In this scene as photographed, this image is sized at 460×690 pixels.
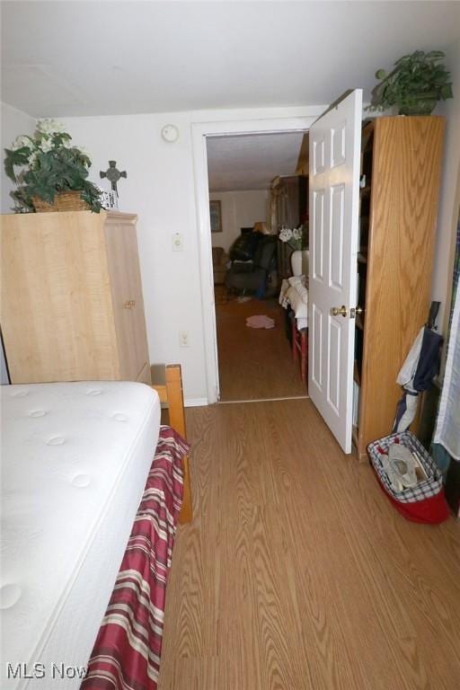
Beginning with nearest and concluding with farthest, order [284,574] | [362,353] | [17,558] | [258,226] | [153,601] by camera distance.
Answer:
[17,558] → [153,601] → [284,574] → [362,353] → [258,226]

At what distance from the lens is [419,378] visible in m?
1.95

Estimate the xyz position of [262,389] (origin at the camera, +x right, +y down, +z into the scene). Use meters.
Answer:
(0.27, 0.37, 3.24)

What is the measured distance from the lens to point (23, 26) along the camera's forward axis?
4.58ft

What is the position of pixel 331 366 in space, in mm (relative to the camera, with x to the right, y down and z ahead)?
(619, 129, 2387)

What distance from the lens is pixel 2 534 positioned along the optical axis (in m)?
0.73

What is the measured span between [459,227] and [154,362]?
210cm

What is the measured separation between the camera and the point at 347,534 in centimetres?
172

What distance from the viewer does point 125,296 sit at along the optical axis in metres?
2.07

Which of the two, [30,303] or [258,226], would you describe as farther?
[258,226]

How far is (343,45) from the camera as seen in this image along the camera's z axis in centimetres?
166

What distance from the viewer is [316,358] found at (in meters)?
2.71

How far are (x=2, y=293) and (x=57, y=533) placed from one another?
1332 mm

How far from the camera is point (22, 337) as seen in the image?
178 cm

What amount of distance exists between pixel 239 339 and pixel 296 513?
290 centimetres

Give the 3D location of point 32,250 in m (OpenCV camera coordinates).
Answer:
(-0.86, -0.41, 1.69)

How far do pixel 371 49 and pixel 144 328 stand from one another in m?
1.87

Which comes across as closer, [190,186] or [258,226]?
[190,186]

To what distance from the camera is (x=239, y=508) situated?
1.92 metres

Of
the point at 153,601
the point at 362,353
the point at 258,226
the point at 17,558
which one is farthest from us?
the point at 258,226

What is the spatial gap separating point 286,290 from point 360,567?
8.98ft

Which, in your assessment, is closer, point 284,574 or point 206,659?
point 206,659

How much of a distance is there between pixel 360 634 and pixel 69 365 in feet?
5.13
